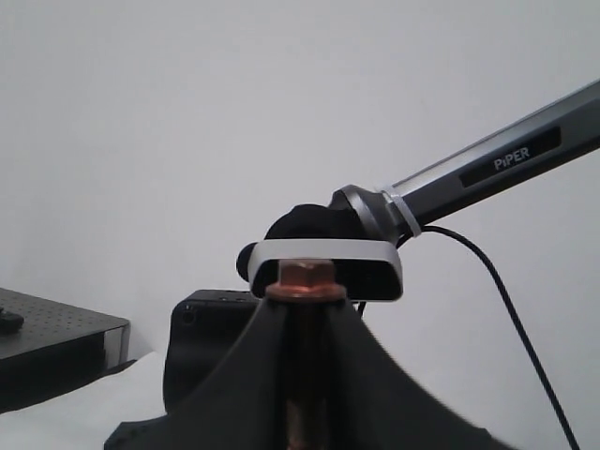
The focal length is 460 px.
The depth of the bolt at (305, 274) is 4.2 inches.
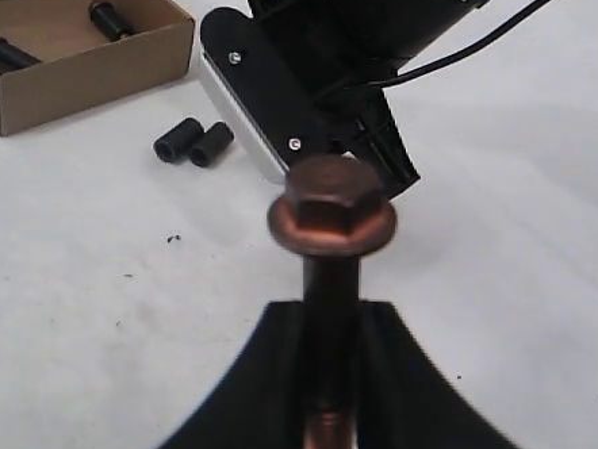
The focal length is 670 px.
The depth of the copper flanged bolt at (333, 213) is 3.7 inches.
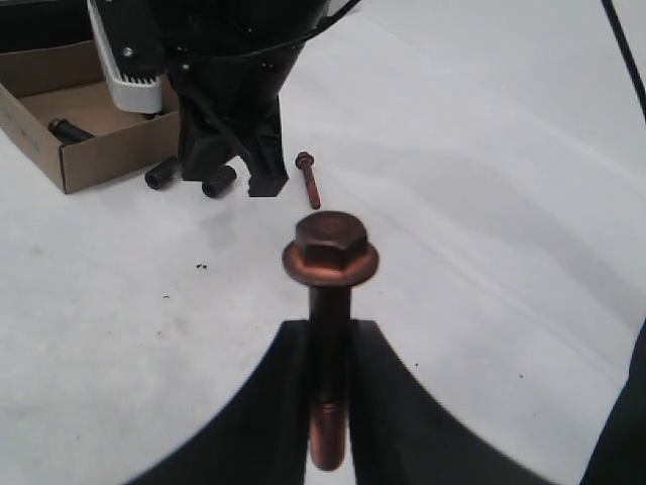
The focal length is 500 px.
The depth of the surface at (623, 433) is 14.6 inches.
